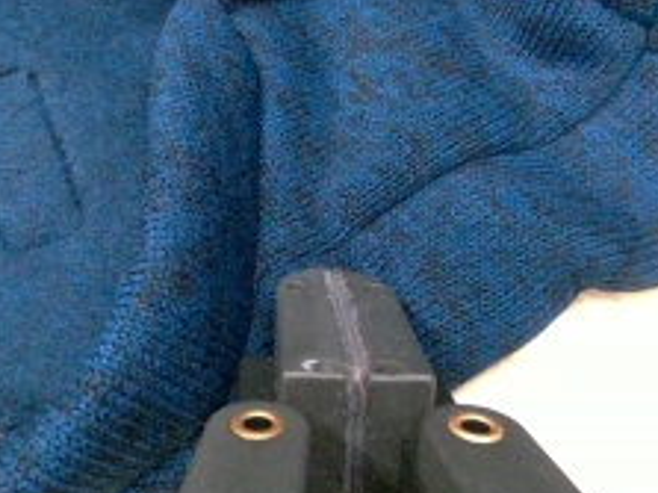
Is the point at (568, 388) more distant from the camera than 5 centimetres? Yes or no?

yes

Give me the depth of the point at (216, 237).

Depth: 9.7 centimetres.

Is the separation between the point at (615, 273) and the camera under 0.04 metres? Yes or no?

no

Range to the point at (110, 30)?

Estimated at 14.2 centimetres.

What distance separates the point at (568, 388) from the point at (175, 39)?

It's about 8.9 centimetres.

